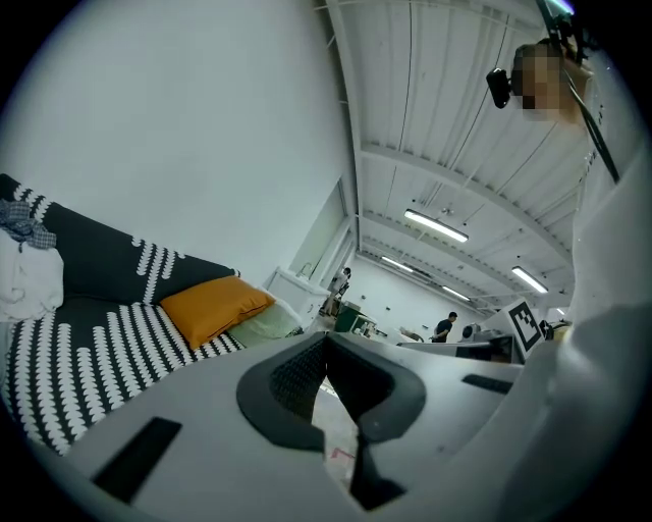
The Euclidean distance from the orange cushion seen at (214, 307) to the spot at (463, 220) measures 3.4 m.
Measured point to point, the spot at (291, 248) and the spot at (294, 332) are 1.1 m apart.
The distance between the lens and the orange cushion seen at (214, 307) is 0.6 m.
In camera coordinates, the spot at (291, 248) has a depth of 1.8 m.
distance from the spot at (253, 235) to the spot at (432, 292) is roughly 6.1 m
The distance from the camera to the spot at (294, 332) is 0.9 m.
